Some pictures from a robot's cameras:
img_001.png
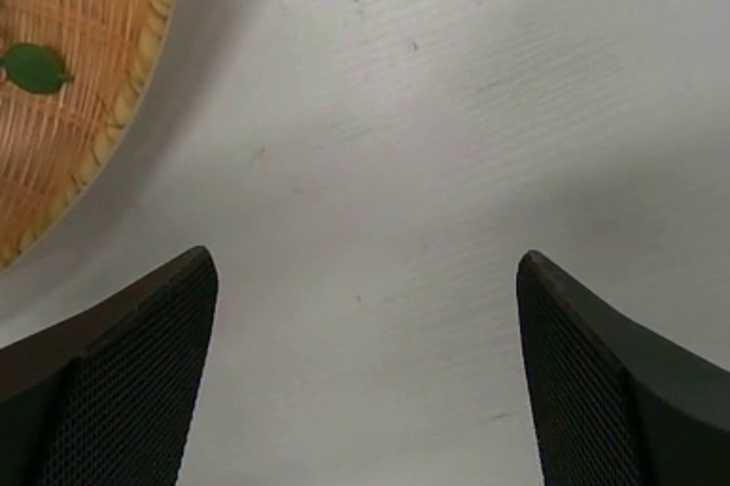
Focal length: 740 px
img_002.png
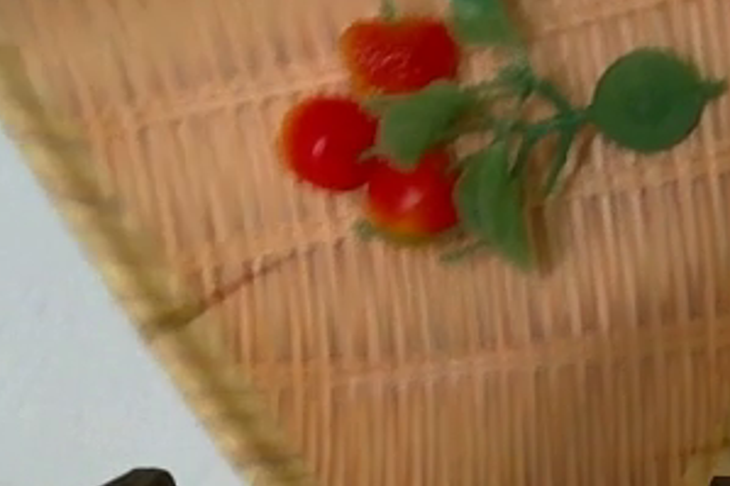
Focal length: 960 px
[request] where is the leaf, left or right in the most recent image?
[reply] right
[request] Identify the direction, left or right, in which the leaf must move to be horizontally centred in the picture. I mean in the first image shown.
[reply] right
